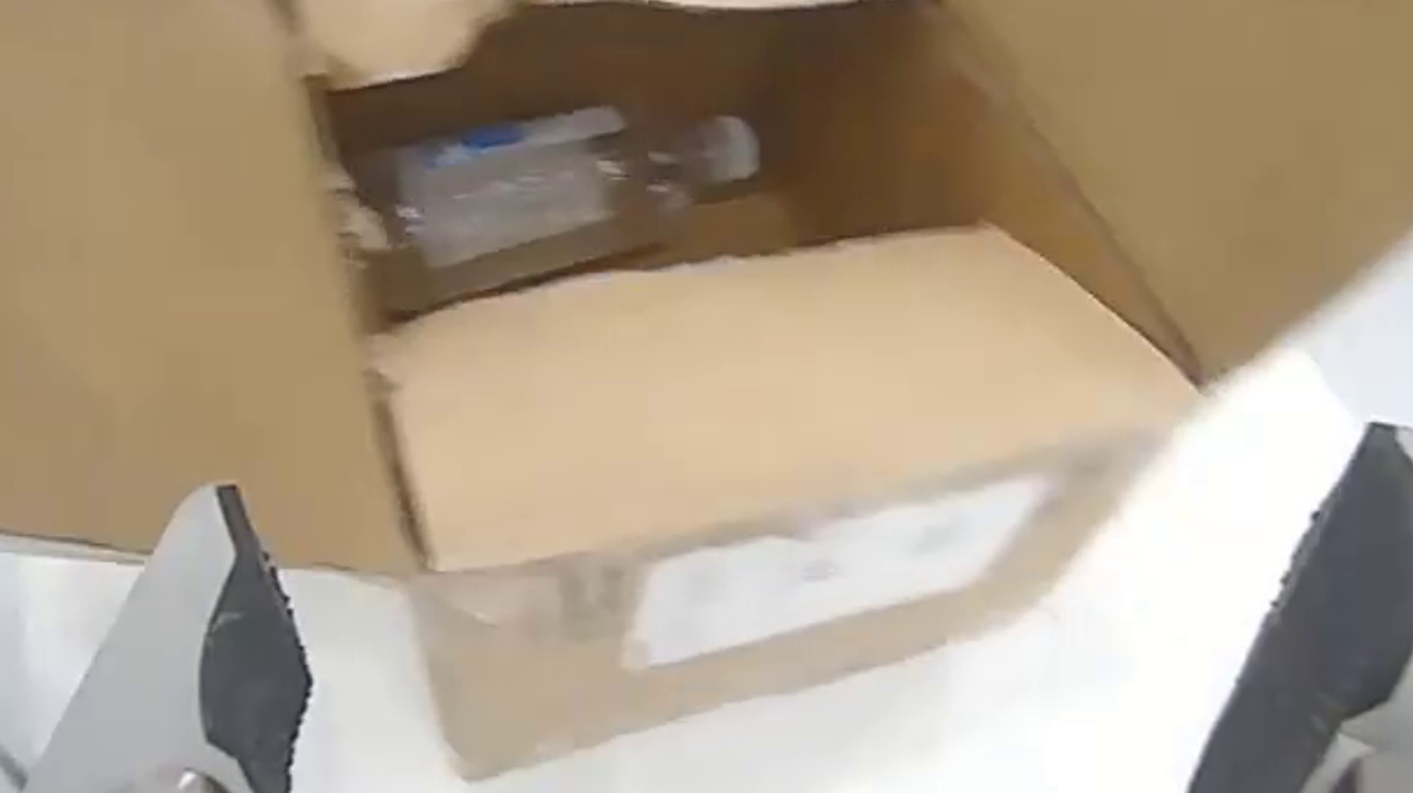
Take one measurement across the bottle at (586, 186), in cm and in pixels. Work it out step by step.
Actual span: about 16.2 cm
Edges: (386, 235), (755, 145)
Span in pixels = sqrt((755 - 386)^2 + (235 - 145)^2) = 380 px
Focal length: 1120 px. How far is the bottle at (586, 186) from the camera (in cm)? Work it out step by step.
Depth = focal length * actual span / span in pixels = 1120 * 16.2 / 380 = 47.7 cm
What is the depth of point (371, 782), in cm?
39.4
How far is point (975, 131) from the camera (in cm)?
40.5
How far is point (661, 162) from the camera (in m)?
0.484
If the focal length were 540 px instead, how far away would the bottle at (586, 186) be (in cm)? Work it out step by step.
Depth = focal length * actual span / span in pixels = 540 * 16.2 / 380 = 23.0 cm
